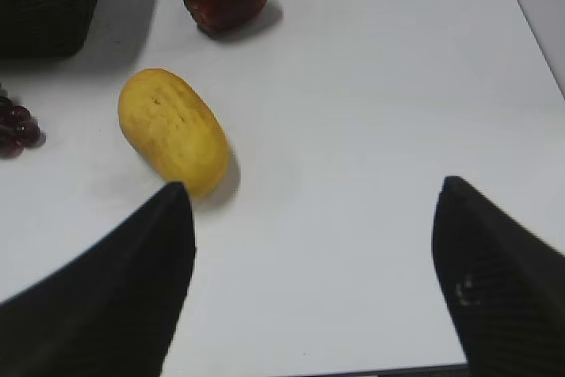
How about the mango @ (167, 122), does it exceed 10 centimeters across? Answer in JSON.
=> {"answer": false}
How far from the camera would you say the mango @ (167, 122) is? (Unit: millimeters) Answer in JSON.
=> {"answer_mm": 341}
